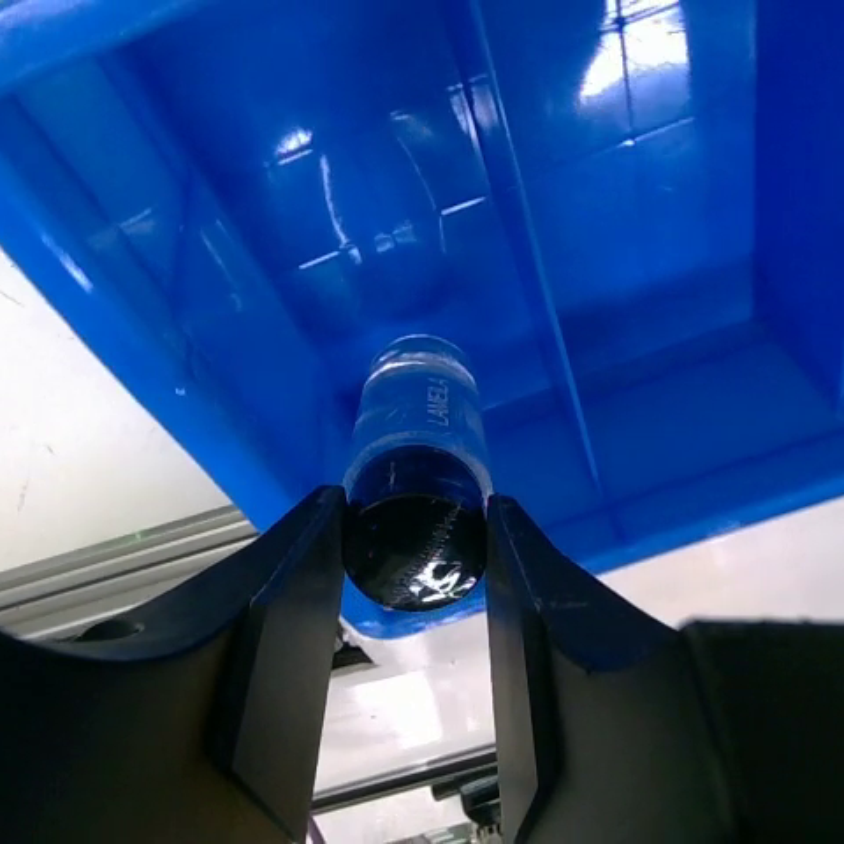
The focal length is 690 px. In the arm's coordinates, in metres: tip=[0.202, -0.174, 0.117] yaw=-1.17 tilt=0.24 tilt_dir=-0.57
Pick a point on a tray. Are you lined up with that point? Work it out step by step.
Tray: at (704, 262)
Where the gripper would land: (411, 505)
Gap right in the picture ≈ 0.120 m
Gap up in the picture ≈ -0.009 m (measured in the arm's xy plane; from this camera angle, the point appears above the landing spot)
Picture right, in the arm's axes = (cos(yaw), sin(yaw)) = (cos(-1.17), sin(-1.17)) = (0.390, -0.921)
Picture up, in the arm's axes = (-sin(yaw), cos(yaw)) = (0.921, 0.390)
Move = gap right × picture right + gap up × picture up = 0.120 × (0.390, -0.921) + (-0.009) × (0.921, 0.390) = (0.039, -0.114) m
Target = tip + move = (0.202, -0.174) + (0.039, -0.114) = (0.241, -0.288) m
Distance to move = √(0.039² + (-0.114)²) = 0.120 m
Lined up (within 0.02 m)? 0.120 ≥ 0.02, so no
